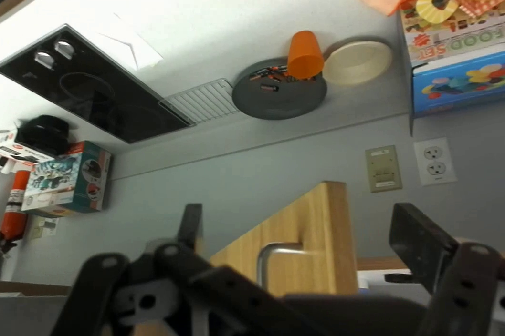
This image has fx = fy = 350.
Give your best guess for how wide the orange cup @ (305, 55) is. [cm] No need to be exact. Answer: 7 centimetres
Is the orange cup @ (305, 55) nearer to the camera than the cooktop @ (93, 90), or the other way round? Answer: The orange cup
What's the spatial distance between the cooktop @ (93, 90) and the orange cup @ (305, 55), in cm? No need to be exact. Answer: 60 centimetres
